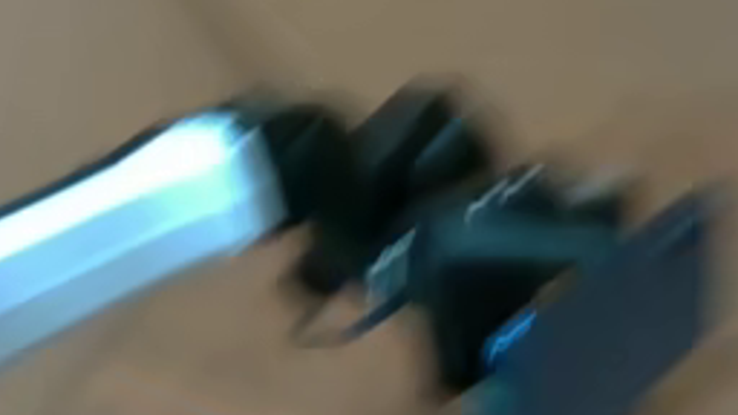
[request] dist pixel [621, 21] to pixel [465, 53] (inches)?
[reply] 7.6 in
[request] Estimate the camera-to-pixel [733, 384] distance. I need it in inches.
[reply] 22.4 in
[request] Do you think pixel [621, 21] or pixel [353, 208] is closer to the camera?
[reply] pixel [353, 208]
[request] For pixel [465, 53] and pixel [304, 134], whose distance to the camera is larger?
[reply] pixel [465, 53]
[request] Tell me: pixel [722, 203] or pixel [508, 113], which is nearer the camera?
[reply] pixel [722, 203]
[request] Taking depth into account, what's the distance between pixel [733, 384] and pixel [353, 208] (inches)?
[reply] 11.2 in
